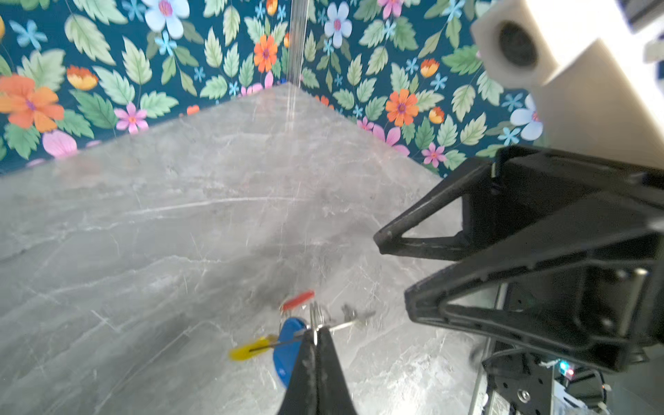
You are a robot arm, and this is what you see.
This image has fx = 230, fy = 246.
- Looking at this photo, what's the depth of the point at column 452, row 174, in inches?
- 6 in
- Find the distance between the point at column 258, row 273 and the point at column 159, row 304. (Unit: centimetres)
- 13 cm
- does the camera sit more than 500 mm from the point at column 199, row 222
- no
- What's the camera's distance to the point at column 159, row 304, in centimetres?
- 30 cm
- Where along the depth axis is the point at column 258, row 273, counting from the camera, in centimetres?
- 35 cm
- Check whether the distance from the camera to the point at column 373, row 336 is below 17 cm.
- no
